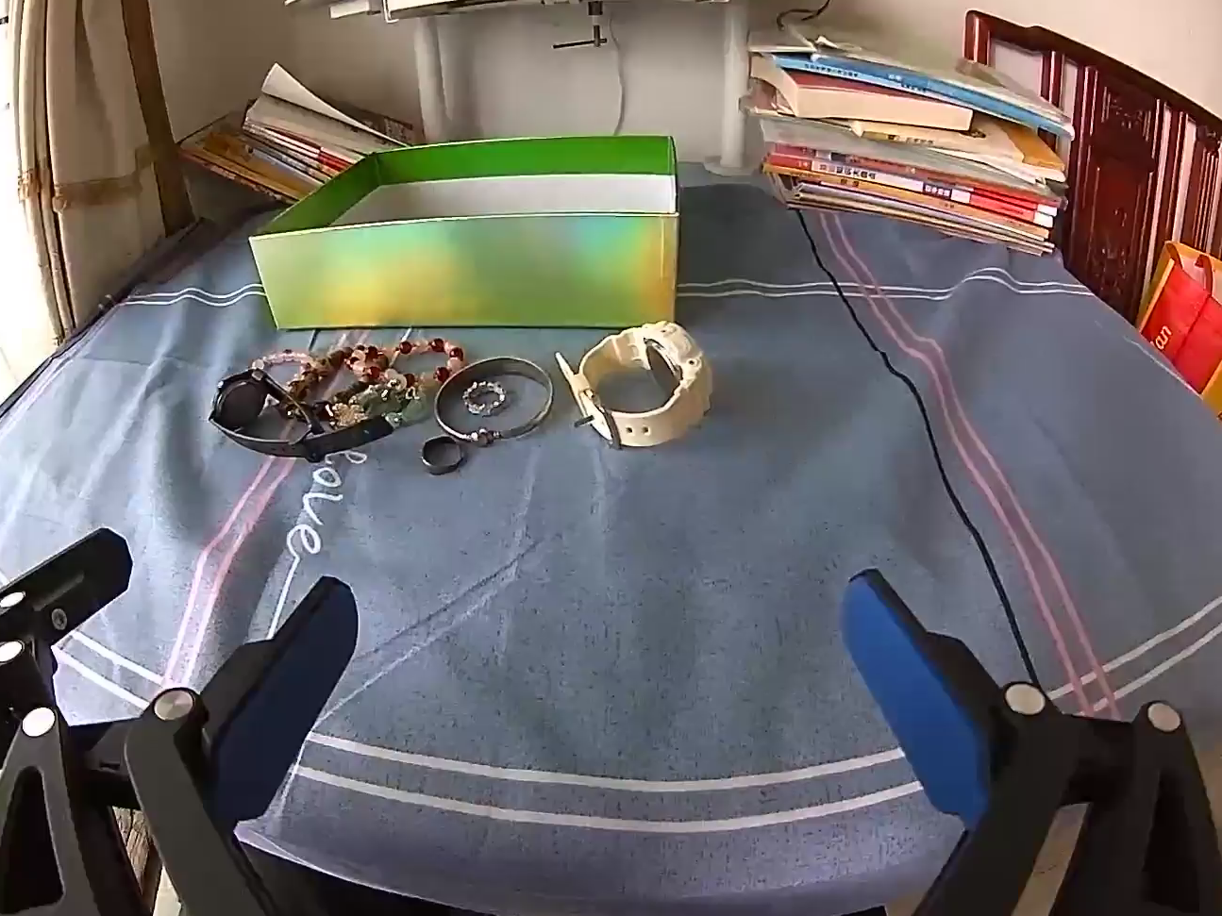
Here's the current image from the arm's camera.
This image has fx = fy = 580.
**Question:** Moving the cream watch located at <623, 351> toward the cloth located at <602, 705>: up or down, as seen in the picture?
**Answer:** down

**Question:** Looking at this image, is the cream watch located at <623, 351> too wide for a gripper whose fingers open to 3 cm? Answer yes or no.
**Answer:** yes

**Question:** Depth check: is the cream watch located at <623, 351> closer to or farther from the camera than the cloth located at <602, 705> is? Answer closer or farther.
**Answer:** farther

**Question:** Imagine sliding the green box located at <540, 232> to where the cloth located at <602, 705> is: how far left/right, up/down and forward/back does it go, by the camera's axes? Give it in cm.
**Answer:** right: 3.4 cm / down: 19.1 cm / back: 13.3 cm

